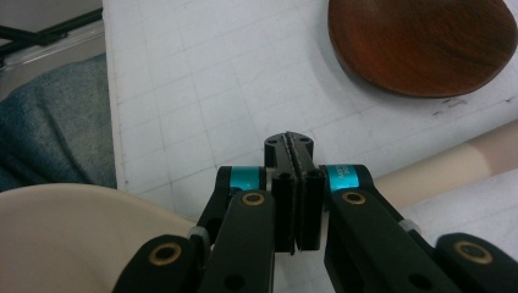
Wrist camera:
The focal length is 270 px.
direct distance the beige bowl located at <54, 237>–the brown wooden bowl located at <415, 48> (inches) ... 7.1
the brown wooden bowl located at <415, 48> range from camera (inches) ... 4.9
